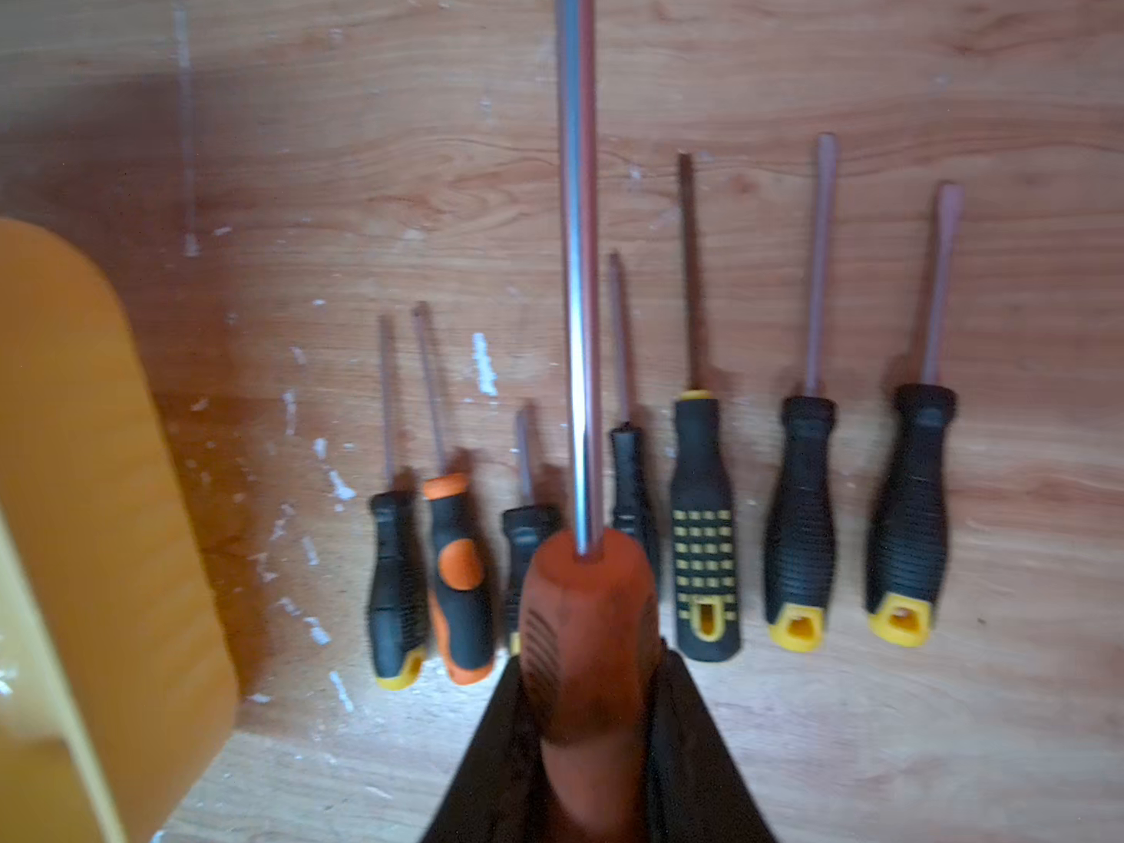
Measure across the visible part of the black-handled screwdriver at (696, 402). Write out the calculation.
Real span: about 18.9 cm
Endpoints: (685, 153), (709, 661)
Span in pixels = sqrt((709 - 685)^2 + (661 - 153)^2) = 509 px
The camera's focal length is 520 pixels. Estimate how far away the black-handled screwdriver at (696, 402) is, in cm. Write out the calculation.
Distance = focal length * real span / span in pixels = 520 * 18.9 / 509 = 19.3 cm
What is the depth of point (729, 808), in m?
0.061
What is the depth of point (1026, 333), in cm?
19.6
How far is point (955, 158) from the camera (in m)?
0.203
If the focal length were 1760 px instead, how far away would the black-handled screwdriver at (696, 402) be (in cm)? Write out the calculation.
Distance = focal length * real span / span in pixels = 1760 * 18.9 / 509 = 65.4 cm
